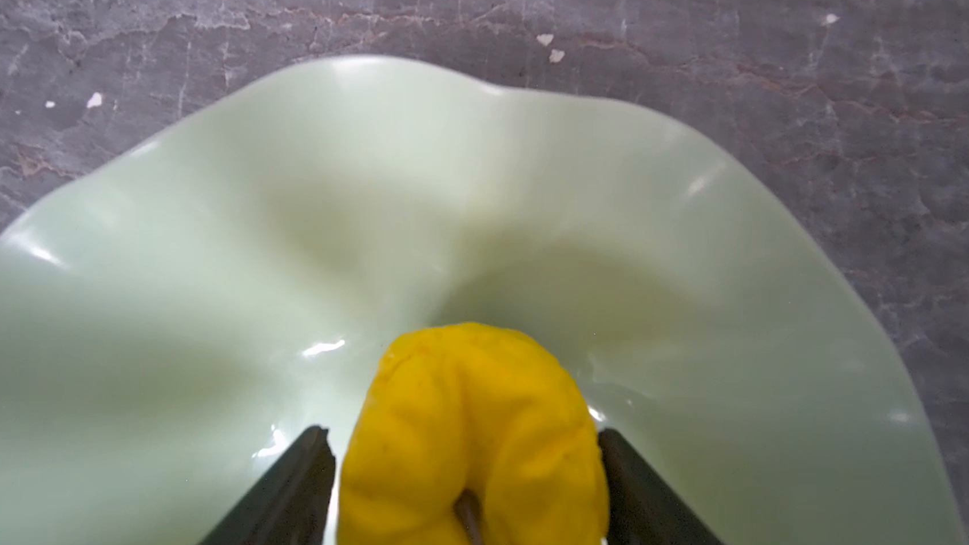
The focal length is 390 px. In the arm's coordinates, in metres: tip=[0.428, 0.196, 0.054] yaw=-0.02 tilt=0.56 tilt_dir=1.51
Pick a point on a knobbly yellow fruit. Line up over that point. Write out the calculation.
Knobbly yellow fruit: at (473, 417)
Where the gripper would land: (476, 445)
Gap right in the picture ≈ -0.001 m
Gap up in the picture ≈ 0.012 m
Picture right, in the arm's axes = (cos(yaw), sin(yaw)) = (cos(-0.02), sin(-0.02)) = (1.000, -0.020)
Picture up, in the arm's axes = (-sin(yaw), cos(yaw)) = (0.020, 1.000)
Move = gap right × picture right + gap up × picture up = -0.001 × (1.000, -0.020) + 0.012 × (0.020, 1.000) = (-0.001, 0.012) m
New position = tip + move = (0.428, 0.196) + (-0.001, 0.012) = (0.427, 0.208) m
Length of the move = √((-0.001)² + 0.012²) = 0.012 m
Lined up to begin with (within 0.02 m)? 0.012 < 0.02, so yes
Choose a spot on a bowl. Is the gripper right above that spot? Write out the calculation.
Bowl: at (179, 315)
Where the gripper would land: (476, 445)
Gap right in the picture ≈ -0.079 m
Gap up in the picture ≈ 0.028 m
Picture right, in the arm's axes = (cos(yaw), sin(yaw)) = (cos(-0.02), sin(-0.02)) = (1.000, -0.020)
Picture up, in the arm's axes = (-sin(yaw), cos(yaw)) = (0.020, 1.000)
Move = gap right × picture right + gap up × picture up = -0.079 × (1.000, -0.020) + 0.028 × (0.020, 1.000) = (-0.078, 0.030) m
New position = tip + move = (0.428, 0.196) + (-0.078, 0.030) = (0.350, 0.226) m
Length of the move = √((-0.078)² + 0.030²) = 0.084 m
Lined up (within 0.02 m)? 0.084 ≥ 0.02, so no
